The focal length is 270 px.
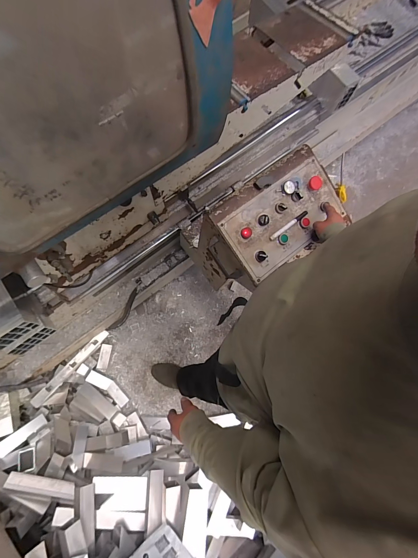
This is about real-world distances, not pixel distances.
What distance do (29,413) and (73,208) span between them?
1182 millimetres

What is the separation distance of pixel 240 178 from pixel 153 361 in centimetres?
97.7

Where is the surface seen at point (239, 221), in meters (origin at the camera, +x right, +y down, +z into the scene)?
(0.082, -0.155, 0.727)

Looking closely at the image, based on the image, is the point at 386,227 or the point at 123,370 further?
the point at 123,370

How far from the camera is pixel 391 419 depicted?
0.573ft

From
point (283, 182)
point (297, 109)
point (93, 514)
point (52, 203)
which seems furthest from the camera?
point (297, 109)

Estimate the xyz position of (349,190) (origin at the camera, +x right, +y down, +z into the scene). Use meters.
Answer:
(0.885, -0.554, 1.701)

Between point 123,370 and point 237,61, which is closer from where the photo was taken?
point 237,61

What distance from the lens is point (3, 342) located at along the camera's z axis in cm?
75.3

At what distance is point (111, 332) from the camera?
1.40 meters

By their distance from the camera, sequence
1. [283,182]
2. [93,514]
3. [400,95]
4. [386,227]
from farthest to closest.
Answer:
[400,95], [93,514], [283,182], [386,227]

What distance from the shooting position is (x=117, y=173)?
0.66 m

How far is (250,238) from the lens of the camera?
29.08 inches

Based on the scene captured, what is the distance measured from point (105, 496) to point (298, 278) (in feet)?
3.85

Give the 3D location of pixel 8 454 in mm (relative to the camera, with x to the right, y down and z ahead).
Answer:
(-772, 678, 1045)

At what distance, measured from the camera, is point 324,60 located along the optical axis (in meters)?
0.80

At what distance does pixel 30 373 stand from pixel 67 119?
46.12 inches

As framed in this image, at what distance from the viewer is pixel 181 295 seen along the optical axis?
1.48m

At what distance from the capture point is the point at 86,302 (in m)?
1.22

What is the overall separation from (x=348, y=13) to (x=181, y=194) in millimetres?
1501

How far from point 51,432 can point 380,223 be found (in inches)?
54.97

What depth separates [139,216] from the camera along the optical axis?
0.84 m

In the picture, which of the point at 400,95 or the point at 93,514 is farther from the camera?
the point at 400,95
